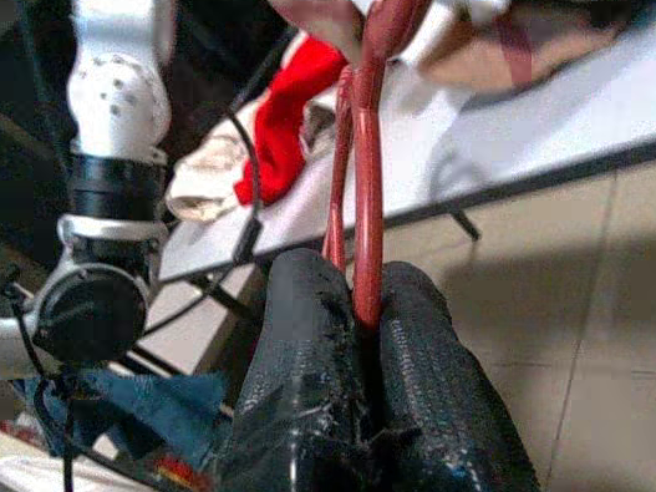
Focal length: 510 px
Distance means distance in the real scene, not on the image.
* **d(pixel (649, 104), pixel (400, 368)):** 0.242 metres
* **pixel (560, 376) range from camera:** 0.977 metres
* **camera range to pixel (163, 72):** 0.331 metres
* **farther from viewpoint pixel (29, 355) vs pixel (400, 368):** pixel (29, 355)
